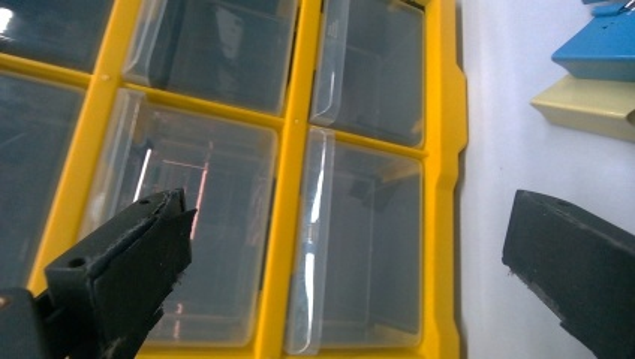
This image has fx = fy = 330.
Comparing how far the spot at [357, 90] and the spot at [108, 65] are from the camera, the nearer is the spot at [108, 65].
The segment joining the spot at [357, 90] and the spot at [17, 97] has a length of 17.4 cm.
Taking the spot at [563, 45] as the reference, the spot at [547, 18] is farther away by 3.8 cm.
The z-distance from the camera to the spot at [17, 97] is 14.6 cm.
